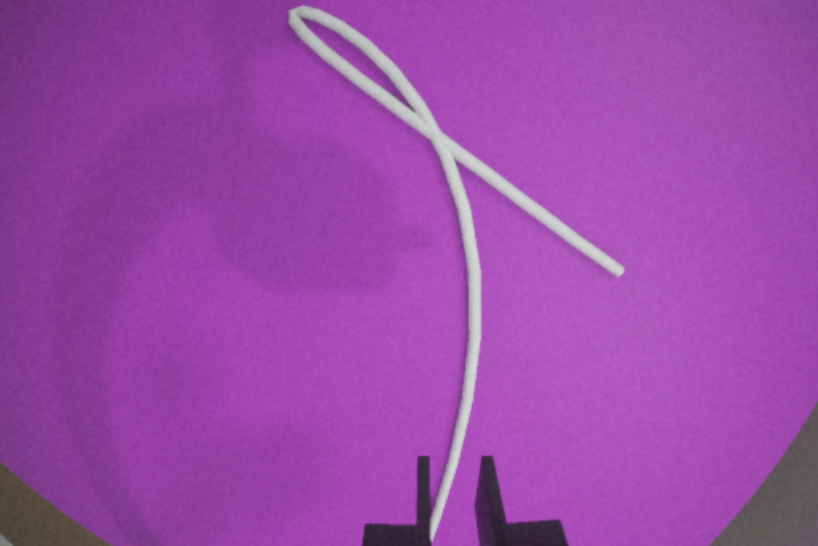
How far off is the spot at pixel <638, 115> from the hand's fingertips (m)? Roughly 0.19 metres.
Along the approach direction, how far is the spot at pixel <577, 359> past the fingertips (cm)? Roughly 11 centimetres.
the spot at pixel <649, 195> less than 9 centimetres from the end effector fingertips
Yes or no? No.
